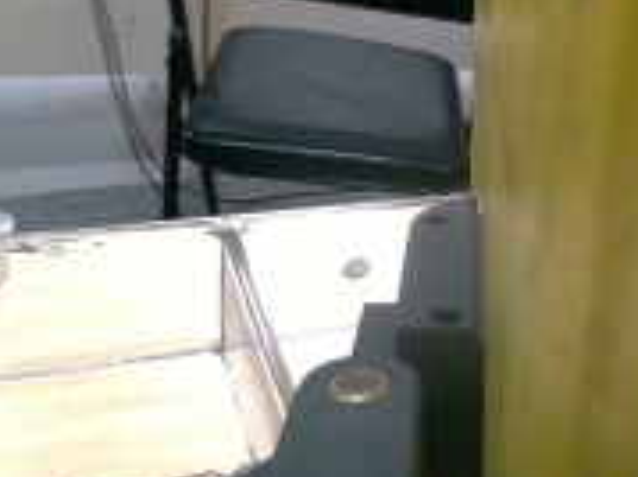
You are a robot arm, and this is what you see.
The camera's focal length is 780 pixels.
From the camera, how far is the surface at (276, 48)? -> 1266 millimetres
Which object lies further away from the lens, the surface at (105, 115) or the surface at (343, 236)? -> the surface at (105, 115)
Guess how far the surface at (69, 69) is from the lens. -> 1493 millimetres
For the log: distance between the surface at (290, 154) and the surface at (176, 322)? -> 805 millimetres
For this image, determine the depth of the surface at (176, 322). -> 232 millimetres
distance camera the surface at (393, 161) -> 1018 millimetres
